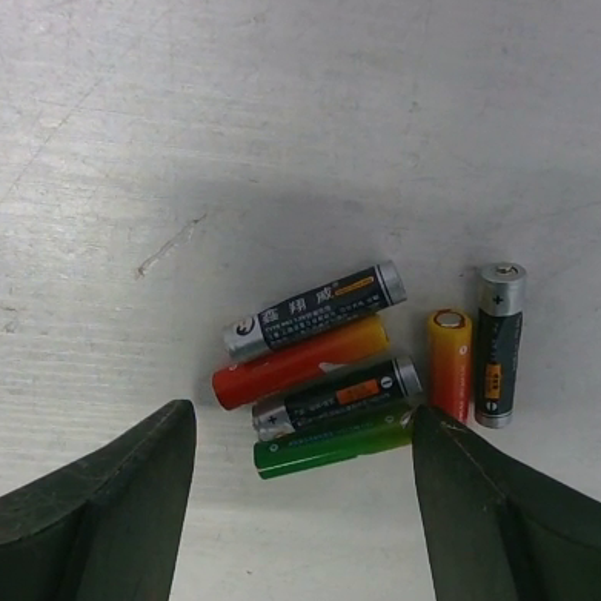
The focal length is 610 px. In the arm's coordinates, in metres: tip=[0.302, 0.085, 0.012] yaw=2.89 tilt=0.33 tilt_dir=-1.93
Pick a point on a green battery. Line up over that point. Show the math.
Green battery: pixel (375, 431)
Where the gripper would land: (301, 416)
Gap right in the image ≈ 0.019 m
Gap up in the image ≈ -0.004 m
Image right, in the arm's axes = (cos(yaw), sin(yaw)) = (cos(2.89), sin(2.89)) = (-0.969, 0.249)
Image up, in the arm's axes = (-sin(yaw), cos(yaw)) = (-0.249, -0.969)
Move = gap right * image right + gap up * image up = 0.019 * (-0.969, 0.249) + (-0.004) * (-0.249, -0.969) = (-0.017, 0.009) m
Goal = tip + move = (0.302, 0.085) + (-0.017, 0.009) = (0.285, 0.094) m
Length of the move = sqrt((-0.017)^2 + 0.009^2) = 0.019 m
Lined up to begin with (within 0.02 m)? 0.019 < 0.02, so yes
